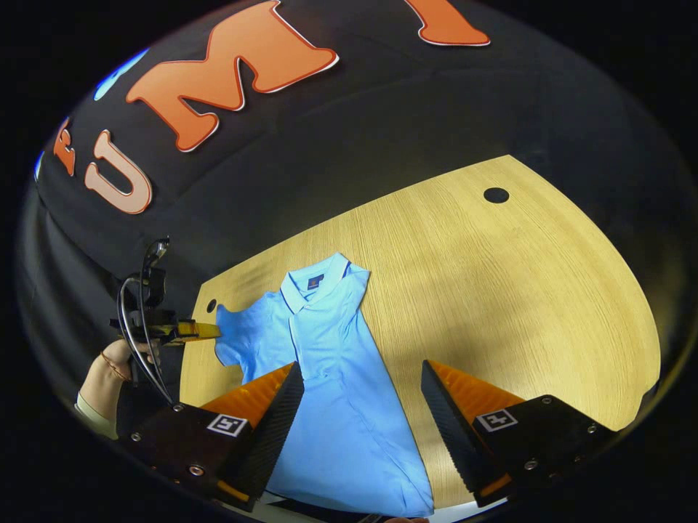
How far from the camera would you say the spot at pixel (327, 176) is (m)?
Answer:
~0.495 meters
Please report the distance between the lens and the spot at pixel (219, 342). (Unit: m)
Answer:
~0.431 meters
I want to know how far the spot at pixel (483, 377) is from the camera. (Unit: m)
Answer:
~0.225 meters
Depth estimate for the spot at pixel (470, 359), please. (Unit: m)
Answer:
~0.251 meters
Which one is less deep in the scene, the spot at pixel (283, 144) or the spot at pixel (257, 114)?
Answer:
the spot at pixel (257, 114)
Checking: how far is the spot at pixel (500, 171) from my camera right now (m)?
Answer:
~0.446 meters
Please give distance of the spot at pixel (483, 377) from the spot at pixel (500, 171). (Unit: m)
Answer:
~0.515 meters
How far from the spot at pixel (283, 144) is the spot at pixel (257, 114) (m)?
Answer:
~0.096 meters
